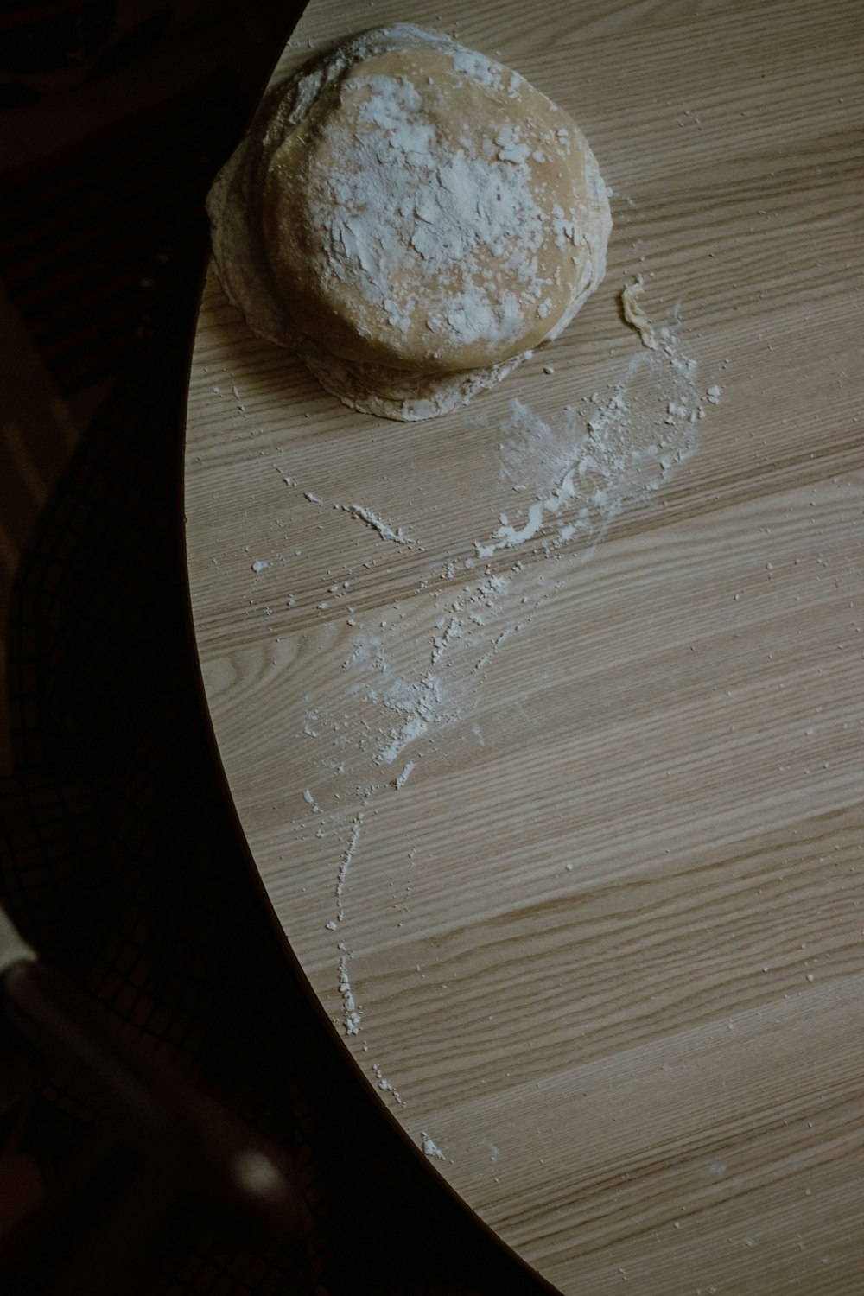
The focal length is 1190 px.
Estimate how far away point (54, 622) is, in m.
0.831
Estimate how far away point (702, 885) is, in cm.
71.9
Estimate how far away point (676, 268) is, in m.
0.734
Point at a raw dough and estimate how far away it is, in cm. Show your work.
Location: (409, 223)
Opposite edges: (212, 215), (607, 227)
Apparent span = √((607 − 212)² + (227 − 215)²) = 395 px
Physical span ≈ 22.0 cm
Depth = focal length × physical span / apparent span = 1190 × 22.0 / 395 = 66.3 cm
